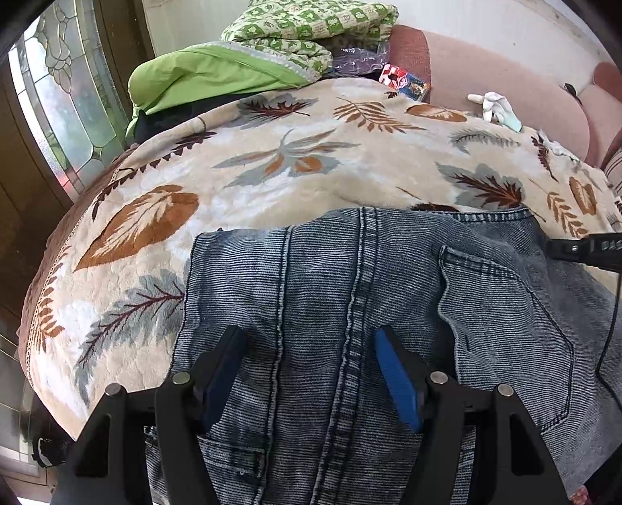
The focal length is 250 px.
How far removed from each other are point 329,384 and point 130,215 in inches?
10.68

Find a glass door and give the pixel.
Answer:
(60, 98)

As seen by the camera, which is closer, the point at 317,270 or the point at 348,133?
the point at 317,270

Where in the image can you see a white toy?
(493, 106)

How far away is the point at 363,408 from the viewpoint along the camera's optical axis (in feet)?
0.288

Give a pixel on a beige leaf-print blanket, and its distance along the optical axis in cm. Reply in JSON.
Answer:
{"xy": [269, 162], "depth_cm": 27.4}

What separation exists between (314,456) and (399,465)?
0.037 m

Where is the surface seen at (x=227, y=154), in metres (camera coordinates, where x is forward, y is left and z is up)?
(0.300, 0.111, 0.133)

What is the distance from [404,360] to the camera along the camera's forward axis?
80 millimetres

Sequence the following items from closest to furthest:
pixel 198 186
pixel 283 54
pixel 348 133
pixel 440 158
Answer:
pixel 198 186, pixel 440 158, pixel 348 133, pixel 283 54

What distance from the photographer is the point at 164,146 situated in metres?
0.322

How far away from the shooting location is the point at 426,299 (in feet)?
0.363

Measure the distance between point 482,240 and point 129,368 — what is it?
0.254m

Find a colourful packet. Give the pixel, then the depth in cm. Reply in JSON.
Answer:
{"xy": [405, 82], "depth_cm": 45.8}

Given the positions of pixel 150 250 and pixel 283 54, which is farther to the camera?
pixel 283 54

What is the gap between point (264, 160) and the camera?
0.279m

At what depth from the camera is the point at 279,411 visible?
0.300 ft

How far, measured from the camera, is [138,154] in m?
0.303

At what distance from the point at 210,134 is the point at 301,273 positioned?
355 millimetres

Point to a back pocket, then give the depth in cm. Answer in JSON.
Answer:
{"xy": [505, 323], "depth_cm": 10.2}

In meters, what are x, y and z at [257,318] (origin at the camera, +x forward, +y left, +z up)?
(0.113, 0.025, -0.031)

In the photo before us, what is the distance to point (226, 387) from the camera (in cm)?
7.7
